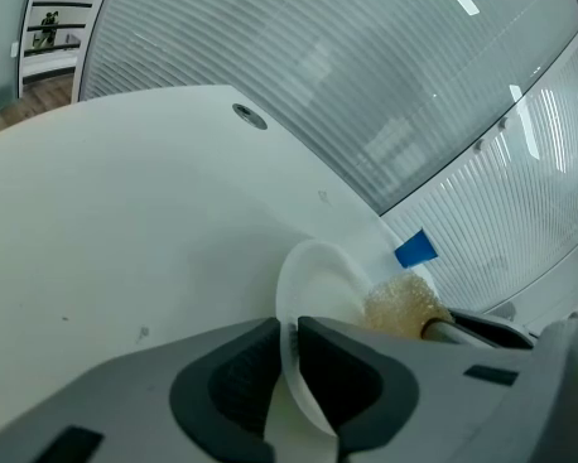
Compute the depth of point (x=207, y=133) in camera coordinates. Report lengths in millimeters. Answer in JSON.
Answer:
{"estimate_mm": 176}
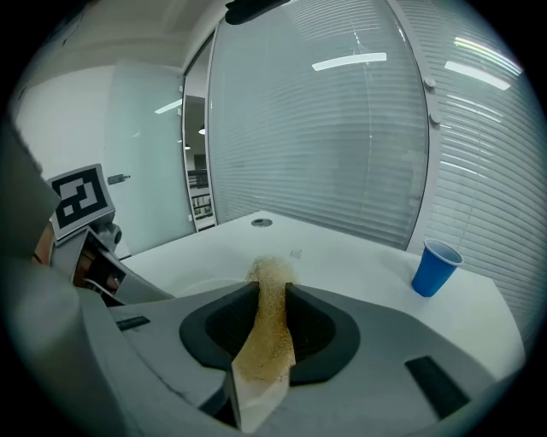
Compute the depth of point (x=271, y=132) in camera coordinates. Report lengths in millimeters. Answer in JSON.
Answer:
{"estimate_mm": 445}
